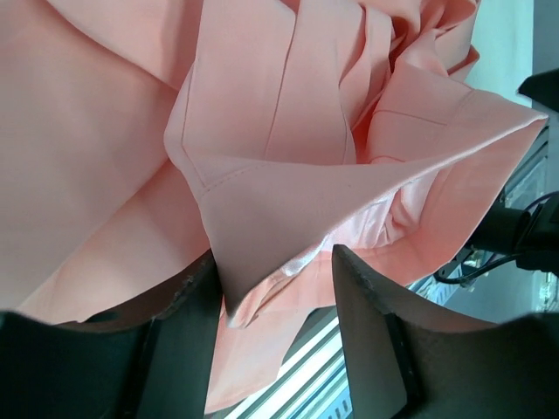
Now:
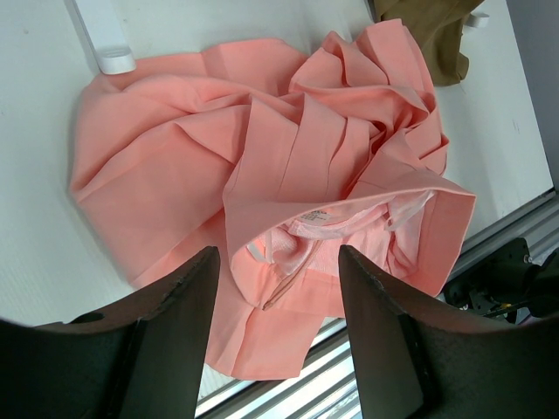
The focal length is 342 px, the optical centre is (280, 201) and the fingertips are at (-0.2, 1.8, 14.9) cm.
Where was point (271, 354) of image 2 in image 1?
[245, 368]
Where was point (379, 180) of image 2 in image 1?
[423, 111]
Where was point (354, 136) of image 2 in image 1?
[374, 39]
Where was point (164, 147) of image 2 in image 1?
[19, 40]
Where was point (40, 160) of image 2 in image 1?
out of view
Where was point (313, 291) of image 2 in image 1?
[301, 278]
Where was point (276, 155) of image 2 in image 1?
[259, 73]
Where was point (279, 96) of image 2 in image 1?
out of view
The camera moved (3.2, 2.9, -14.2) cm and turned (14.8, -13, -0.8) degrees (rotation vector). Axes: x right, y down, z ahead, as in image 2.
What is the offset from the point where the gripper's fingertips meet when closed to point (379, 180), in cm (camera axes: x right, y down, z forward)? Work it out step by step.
In image 1: (423, 111)
Lens distortion: small
Corrected for the turn = (423, 111) rotated by (-14.8, 13, 0.8) degrees = (519, 199)
Parallax in x = 519 - 379 = 140 px
Pixels from centre = 519 - 280 = 239 px
Depth = (focal length · move right - pixels from centre · move ahead) / parallax = (342 · 3.2 - 239 · (-14.2)) / 140 = (1094.4 - (-3393.8)) / 140 = 4488.2 / 140 = 32.1 cm
Right of the camera = (x - centre x) · depth / focal length = (379 - 280) · 32.1 / 342 = 9.3 cm
Down from the camera = (y - centre y) · depth / focal length = (180 - 201) · 32.1 / 342 = -2.0 cm
From the fingertips = (right, down, depth) - fingertips = (9.3, -2.0, 32.1) - (-0.2, 1.8, 14.9) = (9.5, -3.8, 17.2) cm
Between the fingers? no
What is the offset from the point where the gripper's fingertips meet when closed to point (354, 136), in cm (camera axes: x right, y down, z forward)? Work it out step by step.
In image 1: (374, 39)
Lens distortion: small
Corrected for the turn = (374, 39) rotated by (-14.8, 13, 0.8) degrees = (454, 130)
Parallax in x = 454 - 354 = 100 px
Pixels from centre = 454 - 280 = 174 px
Depth = (focal length · move right - pixels from centre · move ahead) / parallax = (342 · 3.2 - 174 · (-14.2)) / 100 = (1094.4 - (-2470.8)) / 100 = 3565.2 / 100 = 35.7 cm
Right of the camera = (x - centre x) · depth / focal length = (354 - 280) · 35.7 / 342 = 7.7 cm
Down from the camera = (y - centre y) · depth / focal length = (136 - 201) · 35.7 / 342 = -6.8 cm
From the fingertips = (right, down, depth) - fingertips = (7.7, -6.8, 35.7) - (-0.2, 1.8, 14.9) = (7.9, -8.6, 20.8) cm
Between the fingers? no
